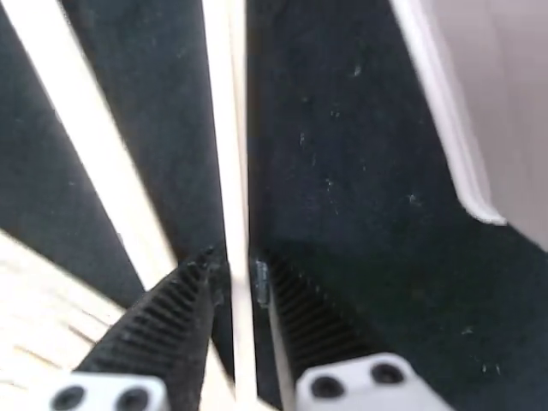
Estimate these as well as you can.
how far away is the chopstick @ (232, 129) from the camera in this shot
[cm] No need to be exact.

11

Pick the nearer of point (302, 242) and point (324, 58).

point (324, 58)

how far away is point (129, 13) from the camera in this shot
[cm] No need to be exact.

10

Need the farther of point (469, 350) and point (506, 201) from the camera.

point (469, 350)

